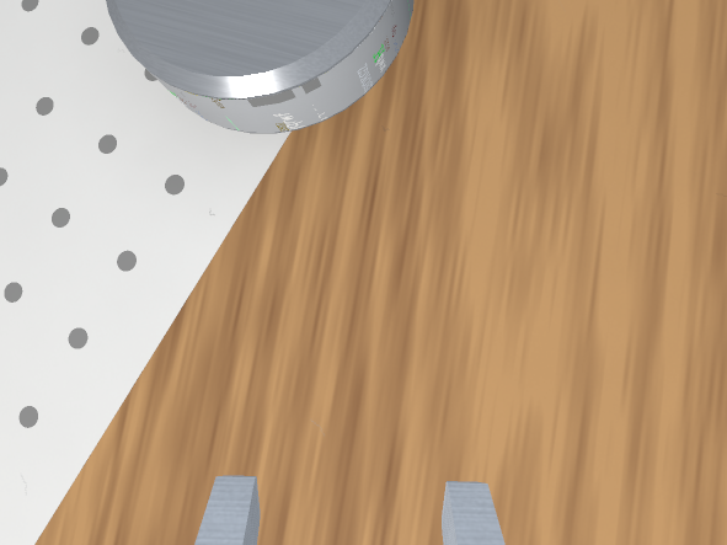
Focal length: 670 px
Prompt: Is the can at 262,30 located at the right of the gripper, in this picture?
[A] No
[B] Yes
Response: [A] No

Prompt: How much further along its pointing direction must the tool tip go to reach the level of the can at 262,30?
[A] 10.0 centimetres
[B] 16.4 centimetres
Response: [A] 10.0 centimetres

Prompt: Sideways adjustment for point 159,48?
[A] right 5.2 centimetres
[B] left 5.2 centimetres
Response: [B] left 5.2 centimetres

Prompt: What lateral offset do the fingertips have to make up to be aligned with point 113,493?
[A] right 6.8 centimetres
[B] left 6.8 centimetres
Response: [B] left 6.8 centimetres

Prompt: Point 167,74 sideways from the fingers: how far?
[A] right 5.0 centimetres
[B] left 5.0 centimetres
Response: [B] left 5.0 centimetres

